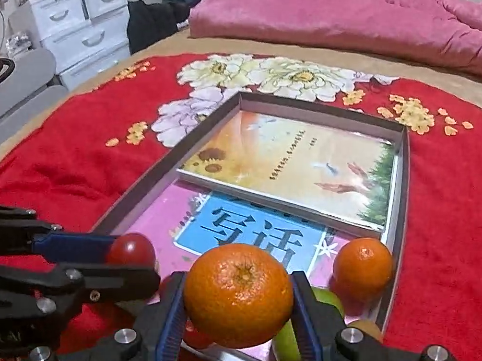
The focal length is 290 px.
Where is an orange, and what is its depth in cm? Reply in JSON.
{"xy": [239, 295], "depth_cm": 9.6}
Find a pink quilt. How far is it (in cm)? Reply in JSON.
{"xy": [396, 22], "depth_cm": 51.8}
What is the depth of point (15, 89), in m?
0.880
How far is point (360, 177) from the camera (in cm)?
27.2
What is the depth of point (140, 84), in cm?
49.5
